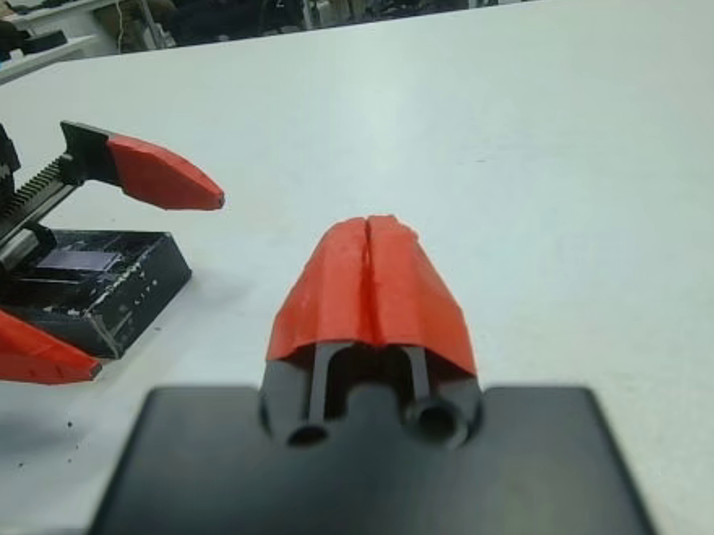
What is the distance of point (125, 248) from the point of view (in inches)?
8.08

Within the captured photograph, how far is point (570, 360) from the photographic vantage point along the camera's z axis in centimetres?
14.6

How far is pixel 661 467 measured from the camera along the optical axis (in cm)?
11.6

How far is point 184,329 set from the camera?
0.635ft
